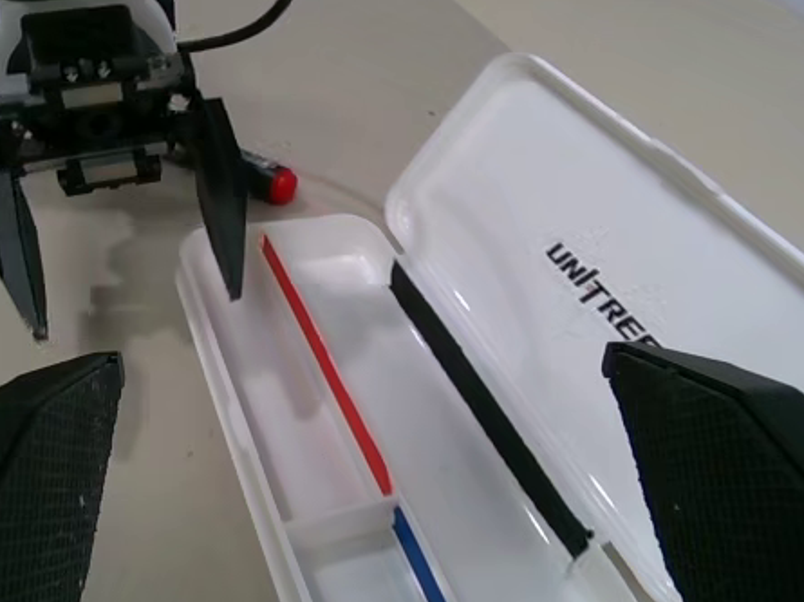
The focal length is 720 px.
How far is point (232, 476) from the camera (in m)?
0.237
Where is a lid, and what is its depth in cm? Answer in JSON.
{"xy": [559, 235], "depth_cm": 26.4}
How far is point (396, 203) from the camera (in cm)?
32.1
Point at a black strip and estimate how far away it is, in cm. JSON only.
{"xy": [503, 434], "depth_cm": 25.4}
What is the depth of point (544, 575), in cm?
21.7
